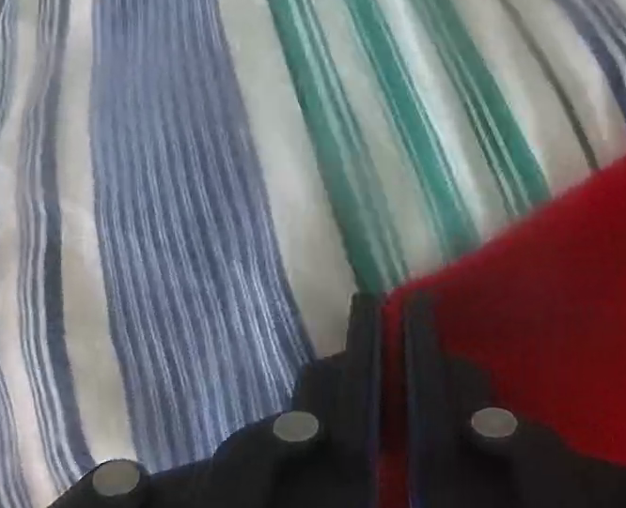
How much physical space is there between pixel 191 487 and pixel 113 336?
0.077 metres

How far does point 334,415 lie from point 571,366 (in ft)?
0.151

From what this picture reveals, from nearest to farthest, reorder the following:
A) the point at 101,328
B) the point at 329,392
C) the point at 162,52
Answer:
the point at 329,392, the point at 101,328, the point at 162,52

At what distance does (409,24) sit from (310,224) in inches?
2.35

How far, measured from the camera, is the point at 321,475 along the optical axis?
7.5 centimetres

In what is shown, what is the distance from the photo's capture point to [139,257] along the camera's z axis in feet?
0.484

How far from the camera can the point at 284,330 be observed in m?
0.129

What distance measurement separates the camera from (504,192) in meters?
0.122

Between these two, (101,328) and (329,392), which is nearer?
(329,392)

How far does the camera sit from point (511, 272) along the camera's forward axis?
0.109 metres

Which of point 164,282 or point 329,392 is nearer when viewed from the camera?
point 329,392

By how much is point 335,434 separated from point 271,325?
5.0cm

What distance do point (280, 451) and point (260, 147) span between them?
8.9cm

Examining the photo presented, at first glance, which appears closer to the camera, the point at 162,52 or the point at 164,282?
the point at 164,282

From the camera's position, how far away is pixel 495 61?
0.431 feet

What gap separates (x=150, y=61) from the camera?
0.559 feet

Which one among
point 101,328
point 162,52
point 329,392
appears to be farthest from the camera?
point 162,52

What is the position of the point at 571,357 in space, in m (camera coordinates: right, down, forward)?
(0.047, 0.021, 0.100)

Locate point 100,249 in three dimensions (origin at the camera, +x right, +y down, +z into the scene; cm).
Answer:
(-5.9, 0.0, 15.3)

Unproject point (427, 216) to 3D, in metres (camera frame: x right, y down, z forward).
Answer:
(0.025, -0.008, 0.126)

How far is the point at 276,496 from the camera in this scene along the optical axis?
71 millimetres

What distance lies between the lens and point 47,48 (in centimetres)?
19.5

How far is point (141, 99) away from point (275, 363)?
3.61 inches
